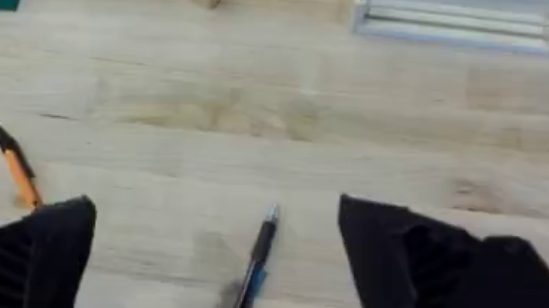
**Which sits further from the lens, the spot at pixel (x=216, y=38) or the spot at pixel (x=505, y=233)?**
the spot at pixel (x=216, y=38)

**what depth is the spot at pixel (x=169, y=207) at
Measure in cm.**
44.6 cm

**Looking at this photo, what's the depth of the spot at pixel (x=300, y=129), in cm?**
47.3 cm

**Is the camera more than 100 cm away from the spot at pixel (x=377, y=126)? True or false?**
false

